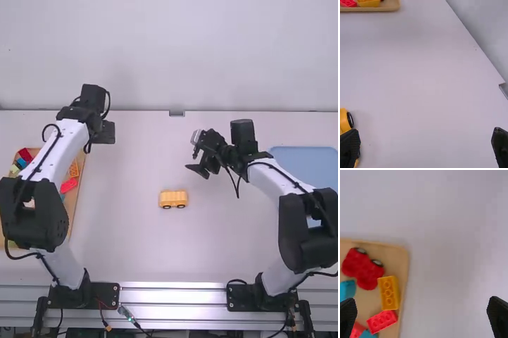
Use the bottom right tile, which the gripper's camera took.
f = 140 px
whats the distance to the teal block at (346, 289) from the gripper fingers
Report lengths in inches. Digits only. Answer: 9.6
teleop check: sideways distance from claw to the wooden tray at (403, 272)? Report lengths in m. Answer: left 0.039
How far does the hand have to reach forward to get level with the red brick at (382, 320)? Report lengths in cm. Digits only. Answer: 12.1
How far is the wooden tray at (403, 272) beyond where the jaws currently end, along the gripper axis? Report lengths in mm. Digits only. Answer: 168
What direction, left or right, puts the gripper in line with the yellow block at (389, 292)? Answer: left
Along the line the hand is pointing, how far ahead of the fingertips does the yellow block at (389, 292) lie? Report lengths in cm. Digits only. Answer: 13.9
